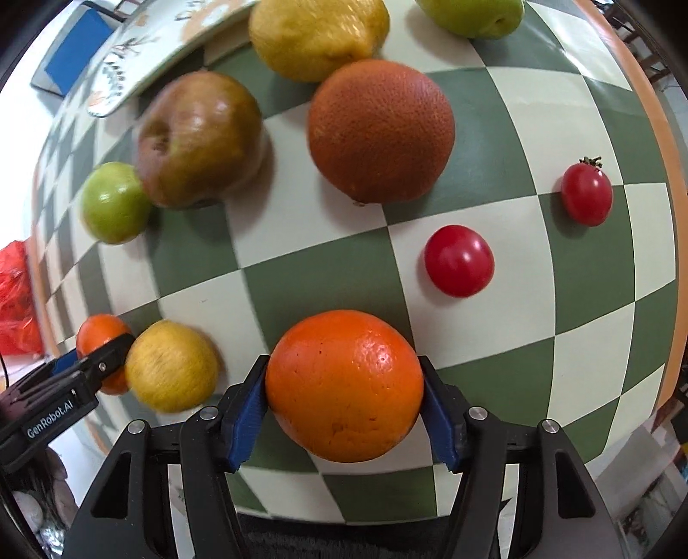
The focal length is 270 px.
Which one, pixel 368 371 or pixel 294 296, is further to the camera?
pixel 294 296

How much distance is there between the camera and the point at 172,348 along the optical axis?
0.368 feet

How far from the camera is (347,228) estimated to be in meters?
0.12

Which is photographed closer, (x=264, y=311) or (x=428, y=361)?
(x=428, y=361)

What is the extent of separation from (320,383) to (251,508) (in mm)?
226

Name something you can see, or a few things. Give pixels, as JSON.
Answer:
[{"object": "stem", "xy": [591, 162]}]

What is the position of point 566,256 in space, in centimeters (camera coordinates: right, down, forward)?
(11.3, -1.8, 9.7)

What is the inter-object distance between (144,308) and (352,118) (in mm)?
183

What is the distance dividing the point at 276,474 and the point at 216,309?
132mm

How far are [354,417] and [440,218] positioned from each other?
0.285 ft

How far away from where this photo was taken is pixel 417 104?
61 mm

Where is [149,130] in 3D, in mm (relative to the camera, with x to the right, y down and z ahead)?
(-81, -68, 74)

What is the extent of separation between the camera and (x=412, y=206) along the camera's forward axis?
0.11m

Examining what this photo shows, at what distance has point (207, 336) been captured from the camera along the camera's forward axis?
5.71 inches

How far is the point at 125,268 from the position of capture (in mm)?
153

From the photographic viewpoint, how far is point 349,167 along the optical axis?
76mm

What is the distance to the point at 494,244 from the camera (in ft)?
0.34

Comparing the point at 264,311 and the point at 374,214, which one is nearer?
the point at 374,214
